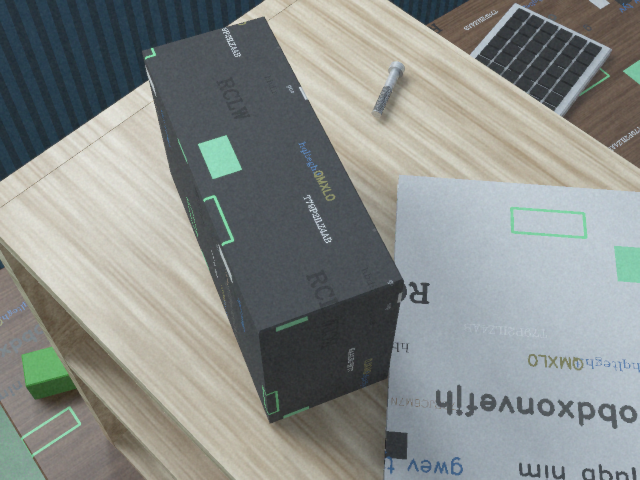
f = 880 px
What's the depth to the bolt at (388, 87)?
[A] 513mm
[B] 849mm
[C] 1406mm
[A]
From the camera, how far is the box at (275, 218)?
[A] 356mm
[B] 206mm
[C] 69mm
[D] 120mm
[A]
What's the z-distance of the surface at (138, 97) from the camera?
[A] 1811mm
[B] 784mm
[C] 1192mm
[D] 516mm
[D]
